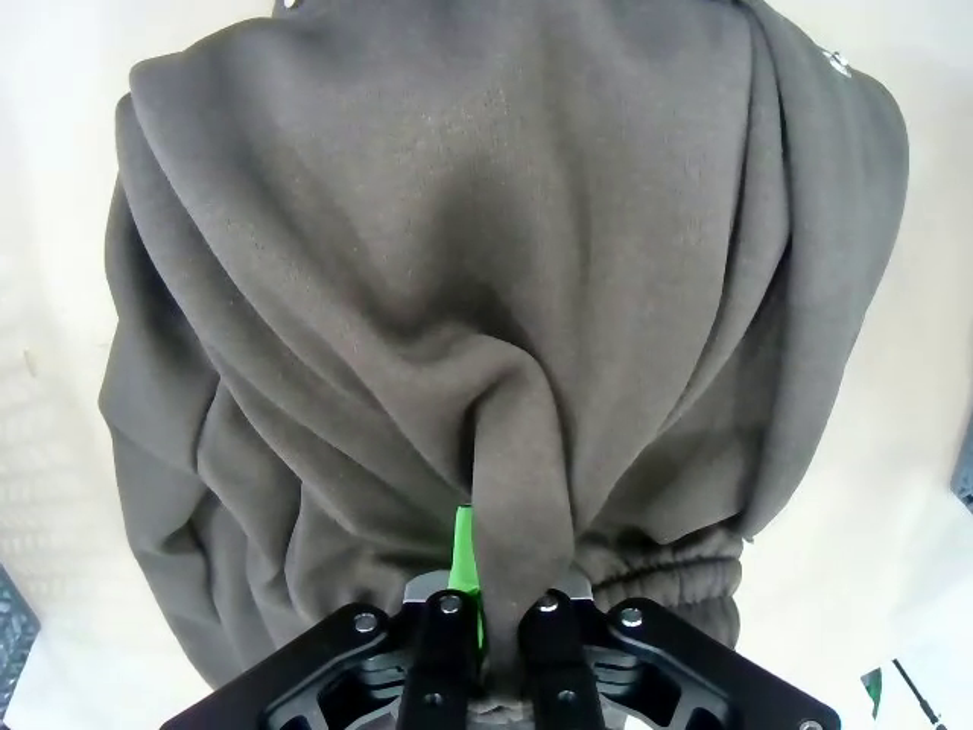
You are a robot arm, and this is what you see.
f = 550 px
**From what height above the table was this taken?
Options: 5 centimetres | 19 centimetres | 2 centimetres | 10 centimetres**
19 centimetres

